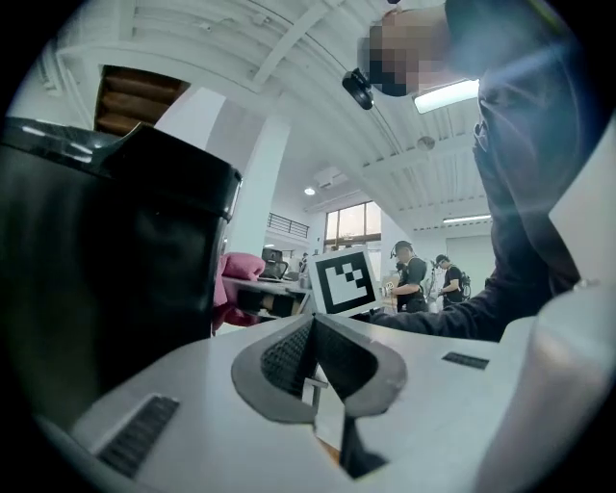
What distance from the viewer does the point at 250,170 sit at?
3.013 ft

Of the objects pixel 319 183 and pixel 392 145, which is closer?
pixel 392 145

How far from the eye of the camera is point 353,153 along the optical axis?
1955mm

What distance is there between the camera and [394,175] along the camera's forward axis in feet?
7.36

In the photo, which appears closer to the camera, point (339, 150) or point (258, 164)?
point (258, 164)

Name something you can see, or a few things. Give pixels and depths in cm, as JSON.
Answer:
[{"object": "cloth", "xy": [236, 272], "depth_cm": 16.5}]

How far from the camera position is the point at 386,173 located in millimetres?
2021

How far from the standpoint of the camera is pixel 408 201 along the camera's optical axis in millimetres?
2933

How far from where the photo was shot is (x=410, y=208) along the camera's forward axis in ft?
10.44

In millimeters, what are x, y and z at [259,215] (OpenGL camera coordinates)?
(-354, 185, -953)

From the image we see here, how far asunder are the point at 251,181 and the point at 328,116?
4.398ft

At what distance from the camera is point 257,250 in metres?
0.93

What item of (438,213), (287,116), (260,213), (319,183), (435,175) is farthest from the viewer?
(319,183)

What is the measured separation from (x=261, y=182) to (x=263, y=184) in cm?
2.0

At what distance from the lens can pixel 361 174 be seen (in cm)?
210.8

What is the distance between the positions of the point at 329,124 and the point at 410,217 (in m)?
3.11

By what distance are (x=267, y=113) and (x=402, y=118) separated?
59.85 inches

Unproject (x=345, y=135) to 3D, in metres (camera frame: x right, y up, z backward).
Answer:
(0.445, 1.422, -1.660)
